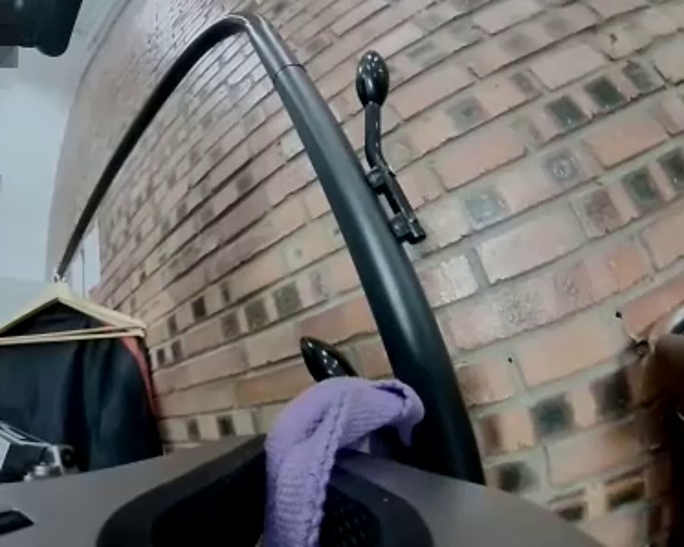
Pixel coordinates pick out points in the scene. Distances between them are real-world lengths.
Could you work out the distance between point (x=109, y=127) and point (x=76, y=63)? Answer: 350.0 centimetres or so.
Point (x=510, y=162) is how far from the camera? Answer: 31.8 centimetres.
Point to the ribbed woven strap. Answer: (x=321, y=439)
